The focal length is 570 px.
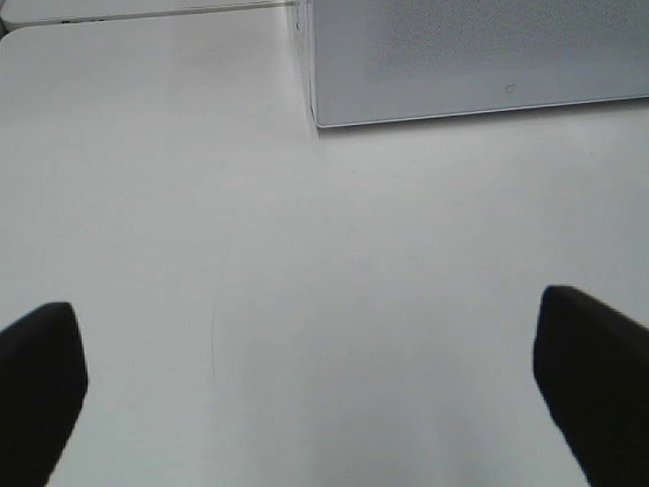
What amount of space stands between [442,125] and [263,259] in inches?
8.87

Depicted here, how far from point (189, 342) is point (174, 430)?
6.2 centimetres

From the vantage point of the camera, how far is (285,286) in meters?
0.440

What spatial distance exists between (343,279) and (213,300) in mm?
100

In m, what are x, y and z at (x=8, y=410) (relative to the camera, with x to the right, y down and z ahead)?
(-0.052, 0.028, 0.096)

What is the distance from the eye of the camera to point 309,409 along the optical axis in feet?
1.246

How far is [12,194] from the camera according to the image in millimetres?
507

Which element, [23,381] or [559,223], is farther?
[559,223]

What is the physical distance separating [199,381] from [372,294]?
13.9 centimetres

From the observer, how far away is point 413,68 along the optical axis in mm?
487

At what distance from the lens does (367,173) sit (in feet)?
1.682

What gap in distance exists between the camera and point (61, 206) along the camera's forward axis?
1.632 feet

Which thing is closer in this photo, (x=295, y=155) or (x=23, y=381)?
(x=23, y=381)

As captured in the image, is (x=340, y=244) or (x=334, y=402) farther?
(x=340, y=244)

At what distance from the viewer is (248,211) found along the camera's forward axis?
488mm

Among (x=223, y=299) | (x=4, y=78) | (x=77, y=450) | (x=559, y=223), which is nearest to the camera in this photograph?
(x=77, y=450)

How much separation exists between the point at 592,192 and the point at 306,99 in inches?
10.94

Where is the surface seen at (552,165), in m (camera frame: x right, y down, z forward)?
(0.201, -0.069, 0.513)

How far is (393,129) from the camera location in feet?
1.801

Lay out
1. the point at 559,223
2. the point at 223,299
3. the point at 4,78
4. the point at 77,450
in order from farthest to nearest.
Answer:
1. the point at 4,78
2. the point at 559,223
3. the point at 223,299
4. the point at 77,450

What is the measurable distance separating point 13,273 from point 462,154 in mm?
391

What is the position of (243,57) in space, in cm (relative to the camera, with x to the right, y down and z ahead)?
(-9.0, -20.6, 63.0)

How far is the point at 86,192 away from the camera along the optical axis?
1.663 feet
